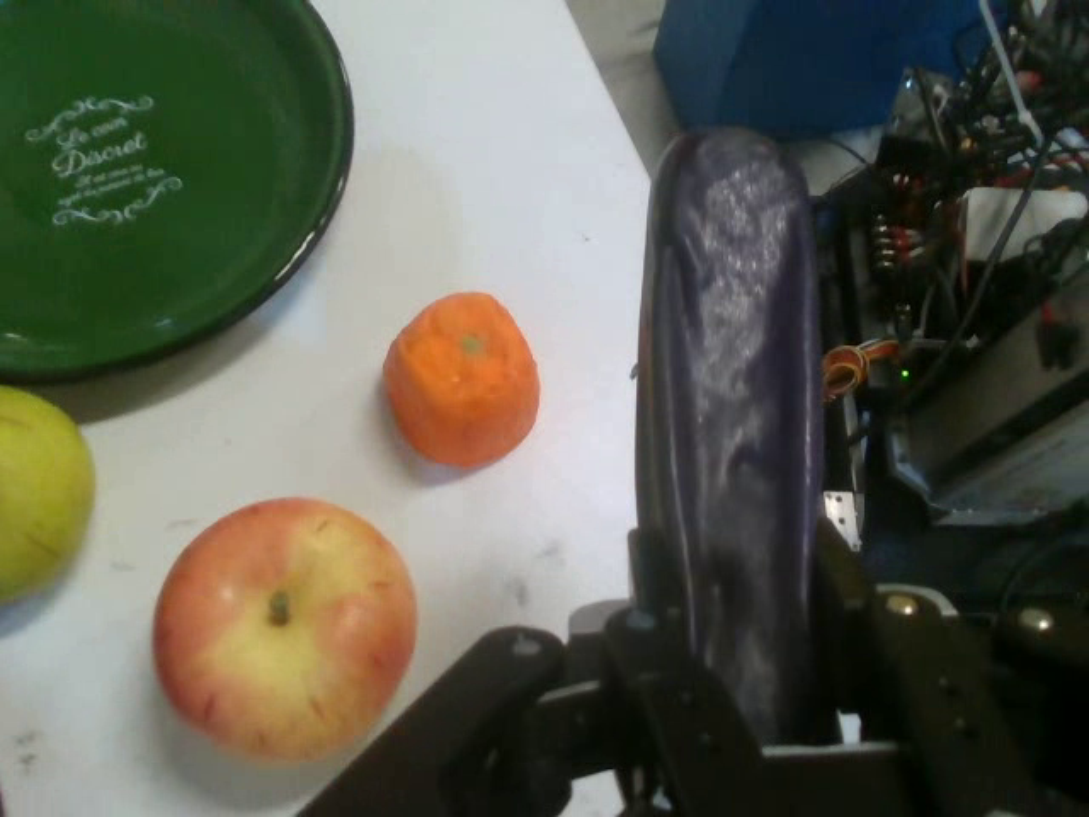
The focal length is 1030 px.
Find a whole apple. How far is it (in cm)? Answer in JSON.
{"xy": [285, 625], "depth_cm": 31.4}
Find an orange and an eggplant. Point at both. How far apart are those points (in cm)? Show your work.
Orange: pixel (461, 380), depth ≈ 37.6 cm
Eggplant: pixel (730, 428), depth ≈ 17.0 cm
Difference across the image ≈ 6.3 cm
Depth difference = 37.6 - 17.0 = 20.6 cm
Total distance = √(difference across the image² + depth difference²) = √(6.3² + 20.6²) = 21.5 cm
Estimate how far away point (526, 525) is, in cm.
40.8
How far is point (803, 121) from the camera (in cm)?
112.3
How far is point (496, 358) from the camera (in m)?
0.381
